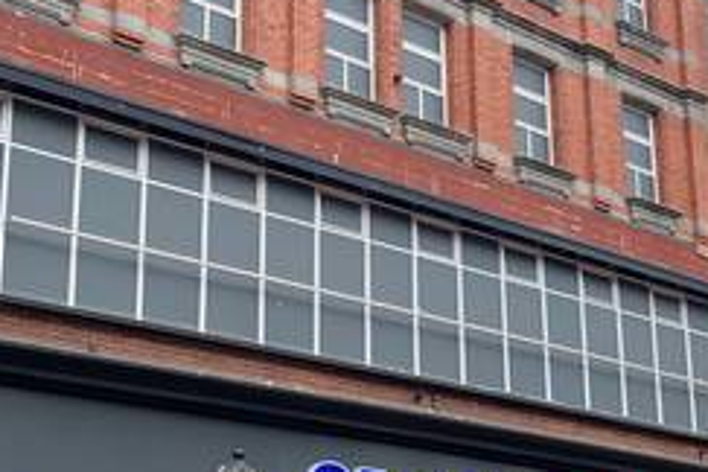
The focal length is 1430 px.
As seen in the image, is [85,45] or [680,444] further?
[680,444]

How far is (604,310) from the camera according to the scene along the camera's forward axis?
23.2 meters

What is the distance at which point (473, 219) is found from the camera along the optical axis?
21.3 metres

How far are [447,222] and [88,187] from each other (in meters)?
6.04

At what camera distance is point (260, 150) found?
18.7 m

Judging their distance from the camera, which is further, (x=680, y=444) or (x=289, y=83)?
(x=680, y=444)

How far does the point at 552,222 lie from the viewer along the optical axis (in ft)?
74.8

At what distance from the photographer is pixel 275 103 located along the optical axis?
19592 millimetres

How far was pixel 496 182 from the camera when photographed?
22.2 metres

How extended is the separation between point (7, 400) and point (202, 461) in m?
2.59

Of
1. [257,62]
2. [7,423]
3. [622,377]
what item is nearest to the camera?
[7,423]

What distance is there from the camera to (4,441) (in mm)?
15274

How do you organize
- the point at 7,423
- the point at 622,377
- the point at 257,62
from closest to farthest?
the point at 7,423 → the point at 257,62 → the point at 622,377

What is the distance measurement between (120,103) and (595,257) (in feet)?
29.5

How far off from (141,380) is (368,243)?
4.75m

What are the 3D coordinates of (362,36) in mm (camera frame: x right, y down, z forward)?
(131, -2975, 21609)

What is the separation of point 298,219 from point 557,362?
206 inches

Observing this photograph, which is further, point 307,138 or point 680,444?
point 680,444

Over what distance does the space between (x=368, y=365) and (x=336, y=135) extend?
3358 mm

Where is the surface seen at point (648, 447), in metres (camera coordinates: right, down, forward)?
(4.72, 3.39, 22.88)

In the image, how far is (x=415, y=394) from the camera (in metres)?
19.5

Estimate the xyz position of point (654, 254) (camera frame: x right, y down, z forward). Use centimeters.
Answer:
(512, 33, 2448)

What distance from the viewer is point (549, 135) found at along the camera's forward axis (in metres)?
23.9
